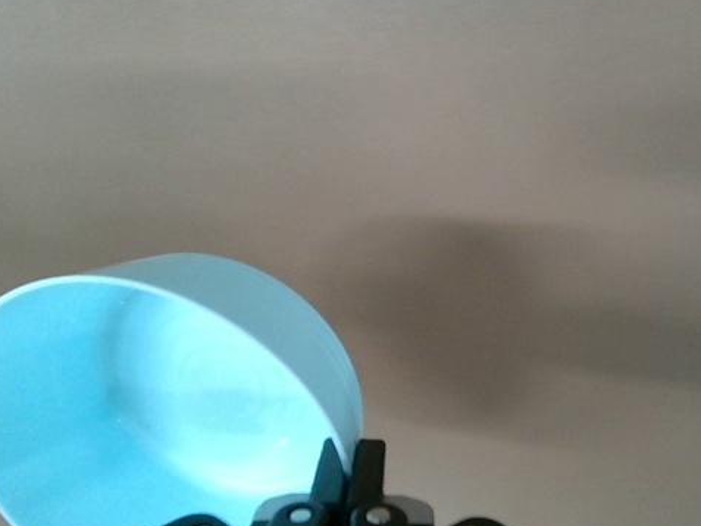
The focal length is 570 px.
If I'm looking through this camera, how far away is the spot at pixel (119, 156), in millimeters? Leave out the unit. 322
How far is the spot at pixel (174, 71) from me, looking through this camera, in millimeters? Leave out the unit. 290
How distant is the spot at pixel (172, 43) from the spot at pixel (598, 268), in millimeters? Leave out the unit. 230
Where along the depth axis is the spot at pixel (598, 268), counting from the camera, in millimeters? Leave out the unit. 250
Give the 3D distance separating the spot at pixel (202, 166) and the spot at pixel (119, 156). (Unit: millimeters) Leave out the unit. 52
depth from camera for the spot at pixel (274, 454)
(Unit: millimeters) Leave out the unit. 200
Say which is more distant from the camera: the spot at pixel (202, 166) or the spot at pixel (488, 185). spot at pixel (202, 166)
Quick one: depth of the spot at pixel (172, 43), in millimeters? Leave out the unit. 285
